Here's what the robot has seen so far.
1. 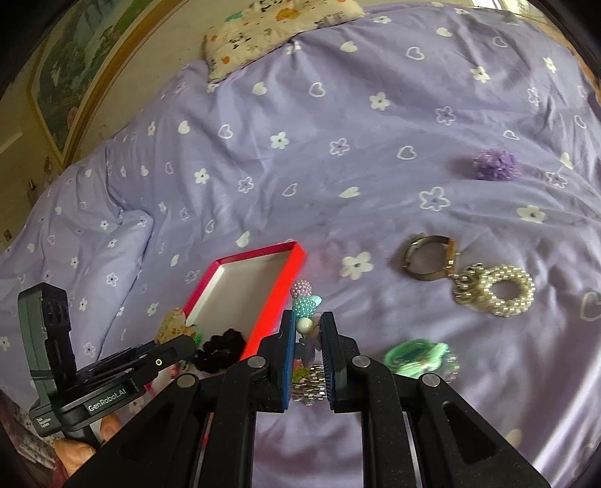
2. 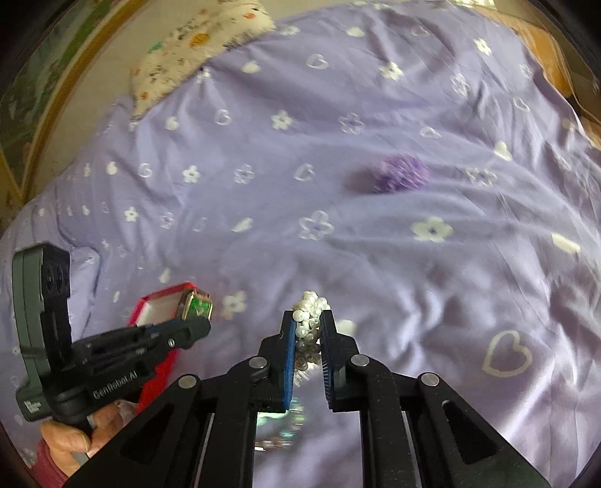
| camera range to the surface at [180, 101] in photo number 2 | 0.41 m |
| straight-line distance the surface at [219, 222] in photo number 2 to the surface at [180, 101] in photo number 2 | 0.35 m |
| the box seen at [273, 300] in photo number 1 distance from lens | 0.27 m |
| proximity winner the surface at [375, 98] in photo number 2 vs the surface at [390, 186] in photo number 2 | the surface at [390, 186] in photo number 2 |
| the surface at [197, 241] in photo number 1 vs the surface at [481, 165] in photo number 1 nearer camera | the surface at [481, 165] in photo number 1 |
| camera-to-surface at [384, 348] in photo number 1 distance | 0.19 m |
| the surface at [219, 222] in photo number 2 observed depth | 0.42 m |
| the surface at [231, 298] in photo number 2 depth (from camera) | 0.29 m |
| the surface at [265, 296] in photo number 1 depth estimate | 0.32 m |
